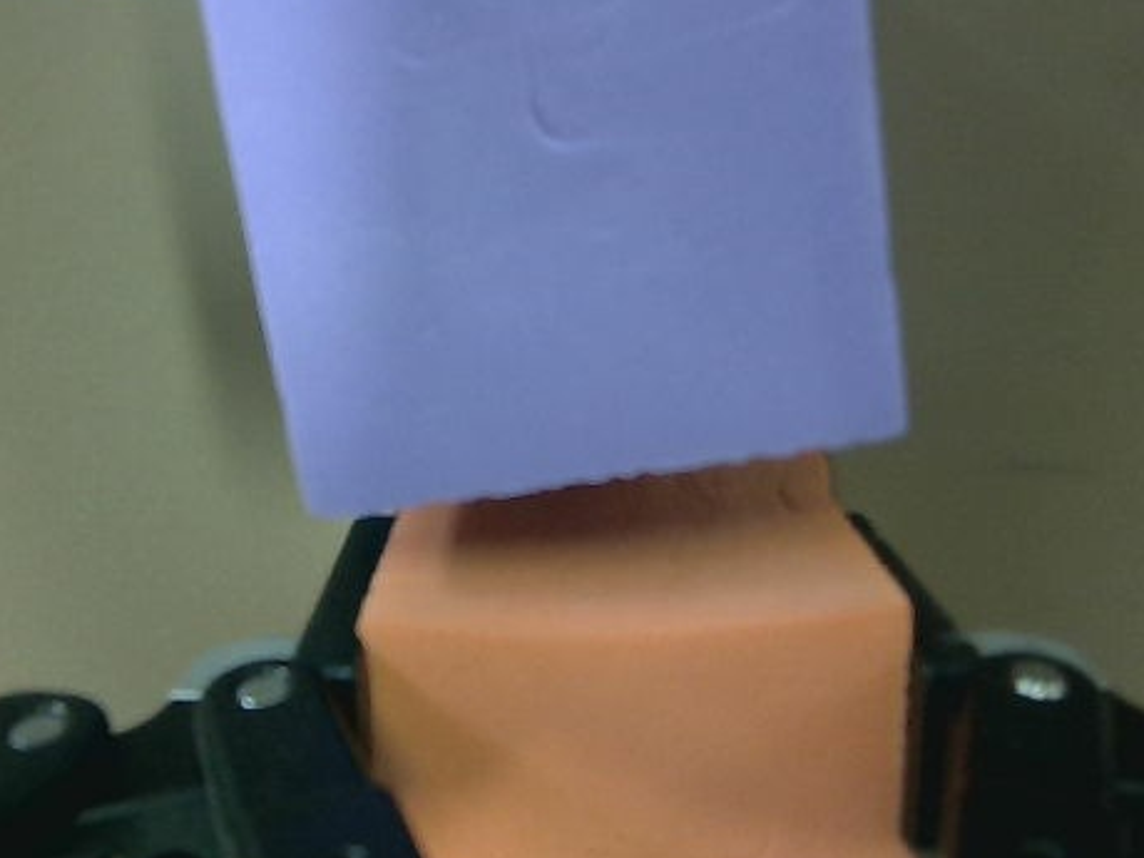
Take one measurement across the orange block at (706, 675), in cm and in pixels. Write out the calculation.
True size ≈ 5.3 cm
Opposite edges: (365, 685), (905, 670)
Size in pixels = √((905 − 365)² + (685 − 670)²) = 540 px
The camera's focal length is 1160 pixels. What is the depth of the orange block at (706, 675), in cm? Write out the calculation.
Depth = focal length × true size / size in pixels = 1160 × 5.3 / 540 = 11.4 cm
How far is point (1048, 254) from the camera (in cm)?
16.6
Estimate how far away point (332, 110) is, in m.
0.105
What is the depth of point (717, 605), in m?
0.115
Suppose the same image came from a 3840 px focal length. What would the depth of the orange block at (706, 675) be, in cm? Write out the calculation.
Depth = focal length × true size / size in pixels = 3840 × 5.3 / 540 = 37.7 cm
